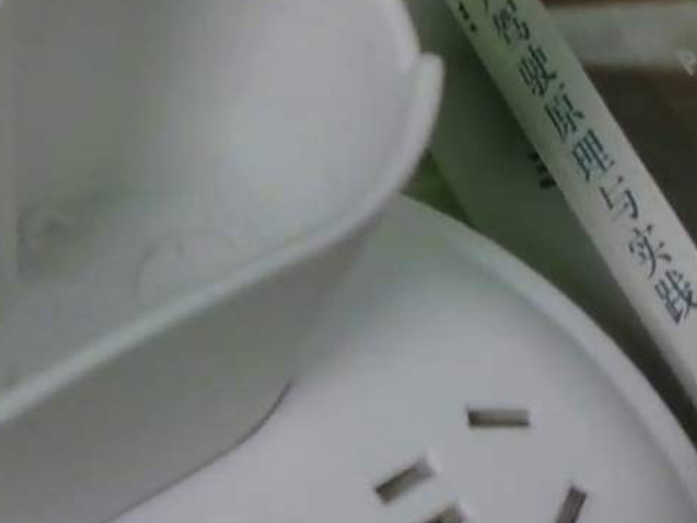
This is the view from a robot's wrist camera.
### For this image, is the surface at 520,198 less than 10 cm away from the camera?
nope

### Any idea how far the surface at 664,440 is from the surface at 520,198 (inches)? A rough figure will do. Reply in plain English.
Taking depth into account, the surface at 664,440 and the surface at 520,198 are 2 in apart.

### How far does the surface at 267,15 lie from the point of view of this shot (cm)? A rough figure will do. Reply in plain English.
The camera sees the surface at 267,15 at a depth of 12 cm.

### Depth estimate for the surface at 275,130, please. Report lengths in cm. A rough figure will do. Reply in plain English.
The surface at 275,130 appears at a camera distance of 14 cm.

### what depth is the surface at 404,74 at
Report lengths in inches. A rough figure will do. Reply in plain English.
The distance from the camera to the surface at 404,74 is 4 in.

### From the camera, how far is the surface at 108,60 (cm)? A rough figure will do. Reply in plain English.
The surface at 108,60 has a depth from the camera of 13 cm.

